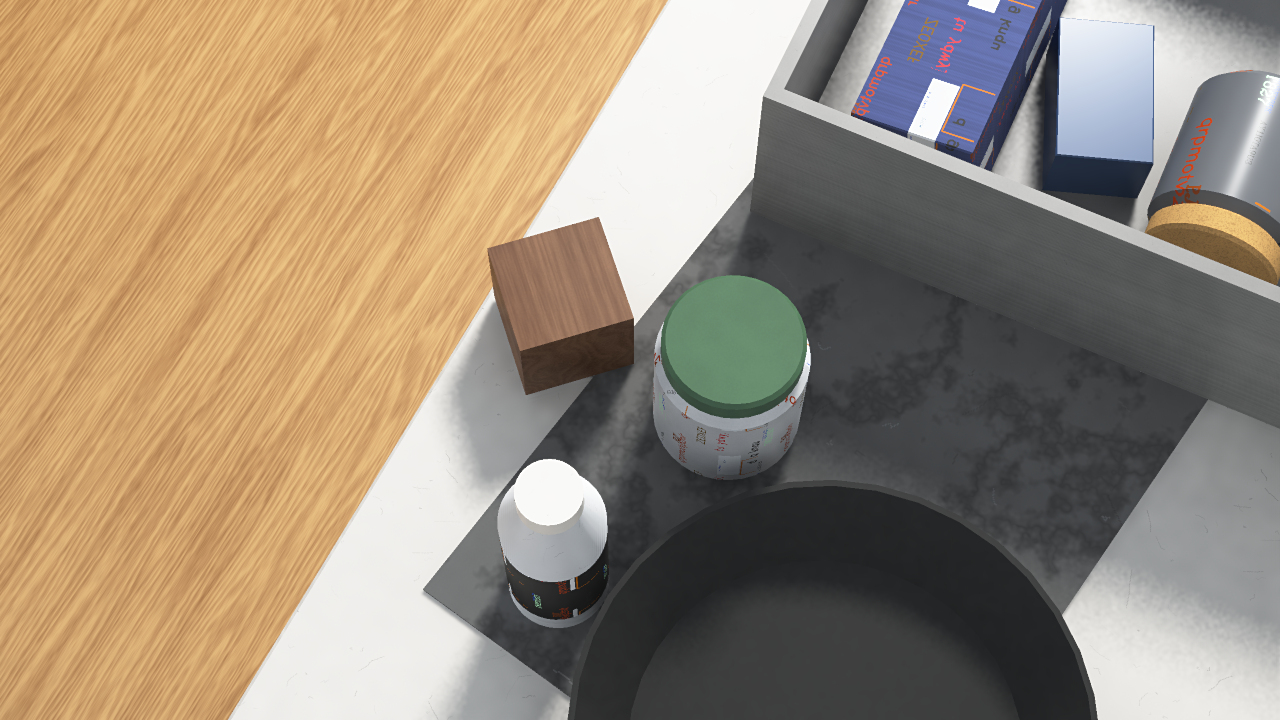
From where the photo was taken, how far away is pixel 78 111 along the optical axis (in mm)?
2055

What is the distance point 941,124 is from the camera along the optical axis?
3.376 ft

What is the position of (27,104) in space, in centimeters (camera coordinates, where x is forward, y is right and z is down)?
(205.8, -59.9, -25.0)

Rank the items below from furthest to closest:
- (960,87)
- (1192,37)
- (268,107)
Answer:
(268,107) → (1192,37) → (960,87)

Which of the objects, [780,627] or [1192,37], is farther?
[1192,37]

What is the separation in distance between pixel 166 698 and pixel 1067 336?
3.402 feet

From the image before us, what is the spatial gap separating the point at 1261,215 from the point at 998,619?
23.3 centimetres

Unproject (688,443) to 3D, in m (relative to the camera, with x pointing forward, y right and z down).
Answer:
(1.005, 0.023, 0.040)

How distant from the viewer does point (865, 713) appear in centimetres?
99.2

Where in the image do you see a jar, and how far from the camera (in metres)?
[1226, 176], 1.021 metres

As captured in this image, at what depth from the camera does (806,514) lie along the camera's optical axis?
3.289 ft

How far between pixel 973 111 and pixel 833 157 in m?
0.08

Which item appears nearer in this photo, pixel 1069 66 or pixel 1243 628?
pixel 1243 628

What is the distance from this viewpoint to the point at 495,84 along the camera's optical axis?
6.785 ft

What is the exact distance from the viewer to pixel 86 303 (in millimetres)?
1976

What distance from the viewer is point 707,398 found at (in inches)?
37.60

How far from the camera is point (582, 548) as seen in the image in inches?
36.42

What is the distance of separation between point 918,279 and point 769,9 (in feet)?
0.59
